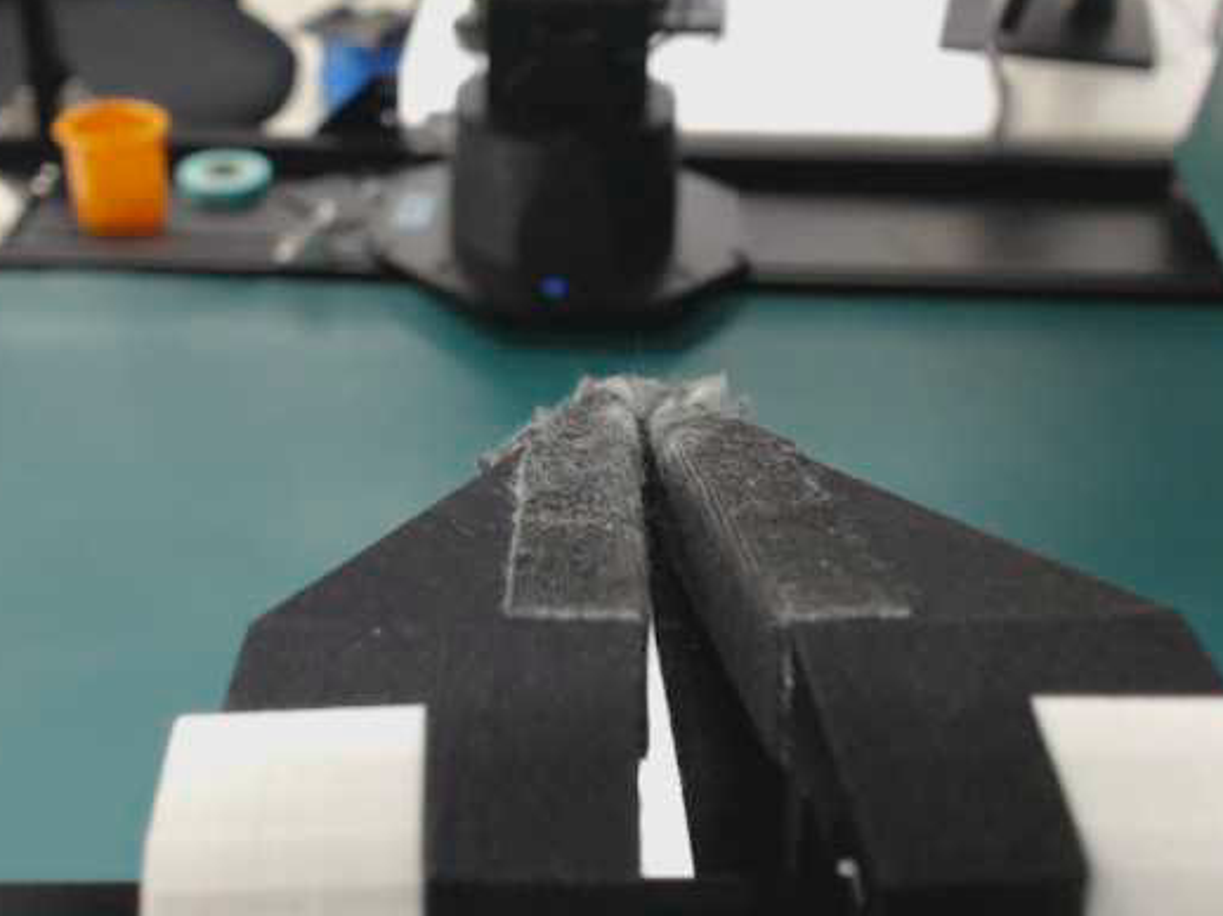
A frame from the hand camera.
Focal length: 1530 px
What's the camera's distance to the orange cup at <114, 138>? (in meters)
About 0.823 m.
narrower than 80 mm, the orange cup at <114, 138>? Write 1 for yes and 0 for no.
1
